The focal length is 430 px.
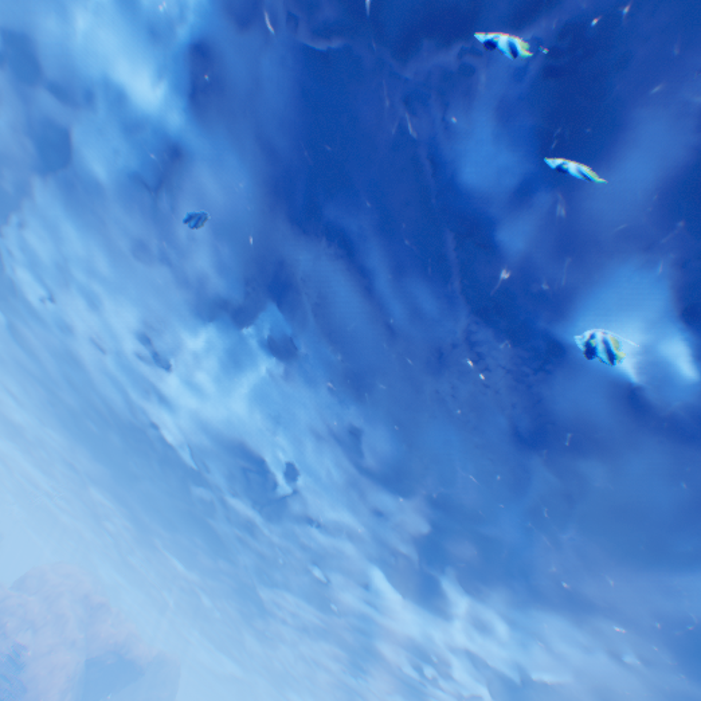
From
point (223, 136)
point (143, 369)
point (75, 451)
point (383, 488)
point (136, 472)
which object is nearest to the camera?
point (223, 136)

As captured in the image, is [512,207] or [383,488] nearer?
[512,207]

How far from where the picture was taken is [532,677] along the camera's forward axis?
47.7ft

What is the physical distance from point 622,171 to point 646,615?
10.2 meters

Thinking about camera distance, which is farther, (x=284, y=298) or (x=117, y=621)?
(x=117, y=621)

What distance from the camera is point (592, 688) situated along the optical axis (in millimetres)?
13254

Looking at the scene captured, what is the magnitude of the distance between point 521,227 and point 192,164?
6.62m

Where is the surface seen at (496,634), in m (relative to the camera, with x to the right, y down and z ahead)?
(4.55, 8.95, 14.05)

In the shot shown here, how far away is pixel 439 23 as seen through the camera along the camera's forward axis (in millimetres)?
5744

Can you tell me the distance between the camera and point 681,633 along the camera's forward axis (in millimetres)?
10290

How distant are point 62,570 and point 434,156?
114 feet

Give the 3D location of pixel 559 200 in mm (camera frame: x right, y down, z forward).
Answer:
(2982, -2161, 6357)

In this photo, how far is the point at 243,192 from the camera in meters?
8.66

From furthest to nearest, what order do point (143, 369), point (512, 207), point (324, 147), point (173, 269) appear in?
1. point (143, 369)
2. point (173, 269)
3. point (324, 147)
4. point (512, 207)

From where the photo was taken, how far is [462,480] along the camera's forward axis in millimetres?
10648

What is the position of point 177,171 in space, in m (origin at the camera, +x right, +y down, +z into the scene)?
(-3.78, -3.92, 9.08)

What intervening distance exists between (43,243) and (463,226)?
43.5 feet

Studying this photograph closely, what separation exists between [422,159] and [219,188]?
4424 millimetres

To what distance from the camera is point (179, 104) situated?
8.13 metres

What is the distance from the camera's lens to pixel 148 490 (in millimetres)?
21962

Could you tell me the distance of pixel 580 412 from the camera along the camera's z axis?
322 inches

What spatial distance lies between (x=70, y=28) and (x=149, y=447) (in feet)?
50.3

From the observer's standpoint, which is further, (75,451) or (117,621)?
(117,621)
